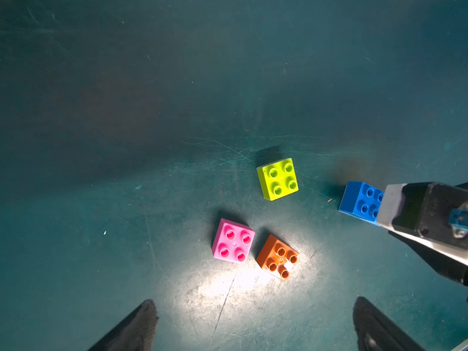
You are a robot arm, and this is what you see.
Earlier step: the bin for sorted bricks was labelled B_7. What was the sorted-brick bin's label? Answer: B_7
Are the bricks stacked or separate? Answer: The bricks are separate, not stacked.
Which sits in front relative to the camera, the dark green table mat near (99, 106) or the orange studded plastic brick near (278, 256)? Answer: dark green table mat
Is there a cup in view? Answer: No, there isn't.
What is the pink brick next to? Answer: The pink brick is next to the orange brick.
